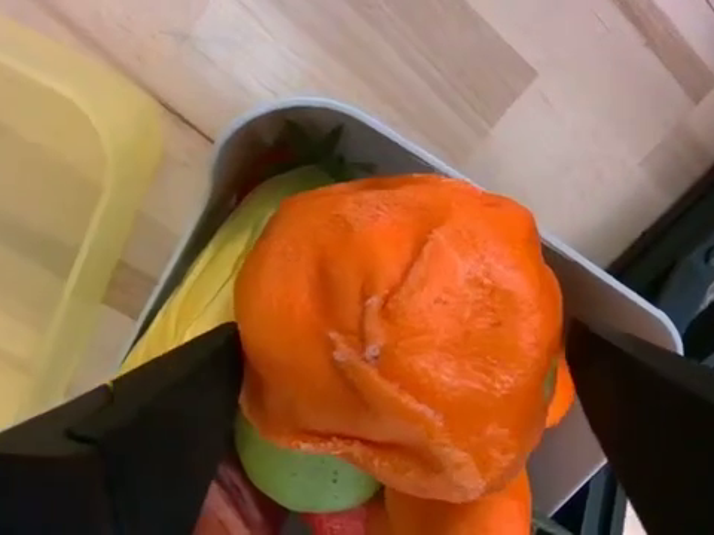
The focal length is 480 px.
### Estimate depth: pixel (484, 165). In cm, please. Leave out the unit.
19

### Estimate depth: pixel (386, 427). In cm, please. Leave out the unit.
9

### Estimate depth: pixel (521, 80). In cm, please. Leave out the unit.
17

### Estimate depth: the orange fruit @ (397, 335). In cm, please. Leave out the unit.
8

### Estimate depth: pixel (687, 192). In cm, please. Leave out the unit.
19

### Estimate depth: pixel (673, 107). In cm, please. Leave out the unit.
18

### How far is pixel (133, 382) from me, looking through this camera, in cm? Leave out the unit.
8

